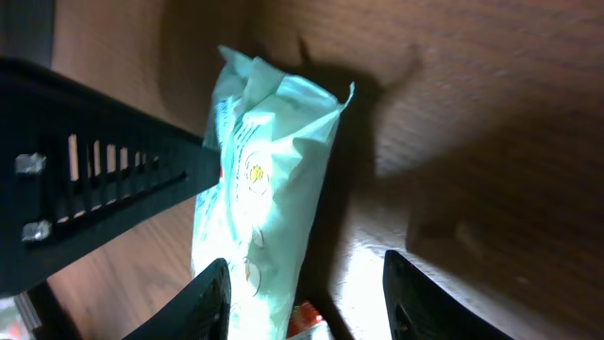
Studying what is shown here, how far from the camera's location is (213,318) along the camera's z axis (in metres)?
0.080

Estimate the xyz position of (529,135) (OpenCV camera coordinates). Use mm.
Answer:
(61, -9, 80)

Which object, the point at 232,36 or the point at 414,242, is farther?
the point at 232,36

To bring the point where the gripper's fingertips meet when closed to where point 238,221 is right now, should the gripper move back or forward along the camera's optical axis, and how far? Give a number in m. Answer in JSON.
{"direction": "forward", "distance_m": 0.019}

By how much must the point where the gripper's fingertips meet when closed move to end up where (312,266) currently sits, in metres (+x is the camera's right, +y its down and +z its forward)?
(0.006, 0.006, 0.033)

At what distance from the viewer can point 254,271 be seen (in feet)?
0.355

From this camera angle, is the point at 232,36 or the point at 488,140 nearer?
the point at 488,140

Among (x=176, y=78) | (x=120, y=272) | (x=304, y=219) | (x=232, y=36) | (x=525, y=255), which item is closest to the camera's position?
(x=525, y=255)

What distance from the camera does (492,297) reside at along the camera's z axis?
0.295 feet

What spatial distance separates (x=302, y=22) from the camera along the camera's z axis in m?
0.117

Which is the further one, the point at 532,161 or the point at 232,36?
the point at 232,36

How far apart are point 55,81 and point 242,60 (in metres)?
0.063

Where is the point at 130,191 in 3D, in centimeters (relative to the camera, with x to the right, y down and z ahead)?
(-6.2, 0.8, 11.2)

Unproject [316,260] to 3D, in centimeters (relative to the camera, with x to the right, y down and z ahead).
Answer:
(0.7, 3.8, 12.7)

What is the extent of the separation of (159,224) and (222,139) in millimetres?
103

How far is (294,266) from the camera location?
0.108 metres

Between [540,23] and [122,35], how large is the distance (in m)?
0.219

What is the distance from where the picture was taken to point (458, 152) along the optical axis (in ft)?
0.298

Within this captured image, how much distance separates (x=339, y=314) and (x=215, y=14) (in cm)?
14.4

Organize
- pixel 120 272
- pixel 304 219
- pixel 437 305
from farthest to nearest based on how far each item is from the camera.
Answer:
pixel 120 272
pixel 304 219
pixel 437 305

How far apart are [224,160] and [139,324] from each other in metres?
0.188

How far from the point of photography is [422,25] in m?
0.092

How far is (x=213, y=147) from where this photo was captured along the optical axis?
134 mm

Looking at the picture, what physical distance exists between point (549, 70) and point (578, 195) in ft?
0.106

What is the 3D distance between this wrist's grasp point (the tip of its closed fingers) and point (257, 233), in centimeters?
2.2

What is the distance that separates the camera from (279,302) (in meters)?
0.107

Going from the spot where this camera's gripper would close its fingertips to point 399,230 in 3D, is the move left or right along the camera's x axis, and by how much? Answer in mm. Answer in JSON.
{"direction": "right", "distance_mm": 34}
